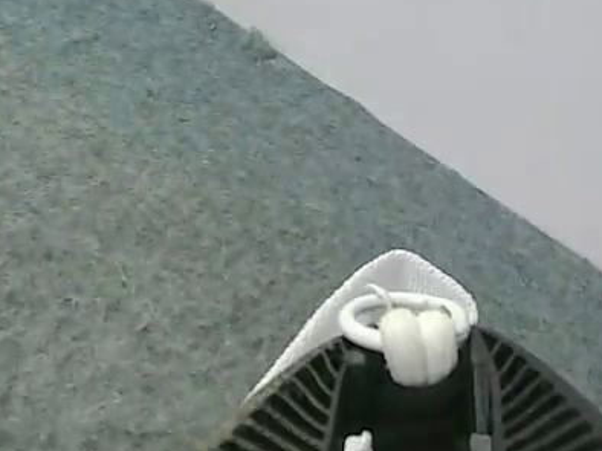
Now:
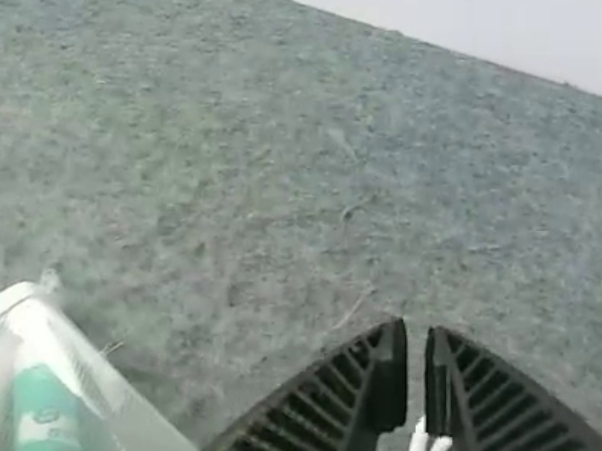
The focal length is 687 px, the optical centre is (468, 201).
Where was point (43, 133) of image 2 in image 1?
[153, 201]
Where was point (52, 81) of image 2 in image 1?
[168, 152]
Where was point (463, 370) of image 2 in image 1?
on the gripper
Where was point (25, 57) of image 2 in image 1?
[150, 122]
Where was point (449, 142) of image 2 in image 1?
[477, 294]
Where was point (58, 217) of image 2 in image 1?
[152, 284]
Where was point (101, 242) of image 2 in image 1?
[182, 317]
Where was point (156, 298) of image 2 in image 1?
[216, 381]
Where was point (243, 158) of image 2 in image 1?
[307, 266]
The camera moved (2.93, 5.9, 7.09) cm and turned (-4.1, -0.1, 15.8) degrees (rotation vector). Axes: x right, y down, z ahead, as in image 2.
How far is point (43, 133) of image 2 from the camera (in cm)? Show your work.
In image 1: (153, 201)
Lens distortion: small
Without the rotation = (153, 201) rotated by (4.1, 0.1, -15.8) degrees = (160, 238)
Disparity in x = 160 - 43 = 117 px
Pixels from centre = 160 - 468 = -308 px
Depth = (focal length × move right - pixels from centre × move ahead) / disparity = (687 × 2.93 - (-308) × 7.09) / 117 = (2012.91 - (-2183.72)) / 117 = 4196.63 / 117 = 35.9 cm
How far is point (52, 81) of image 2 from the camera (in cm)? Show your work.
In image 1: (168, 152)
Lens distortion: small
Without the rotation = (168, 152) rotated by (4.1, 0.1, -15.8) degrees = (160, 187)
Disparity in x = 160 - 52 = 108 px
Pixels from centre = 160 - 468 = -308 px
Depth = (focal length × move right - pixels from centre × move ahead) / disparity = (687 × 2.93 - (-308) × 7.09) / 108 = (2012.91 - (-2183.72)) / 108 = 4196.63 / 108 = 38.9 cm
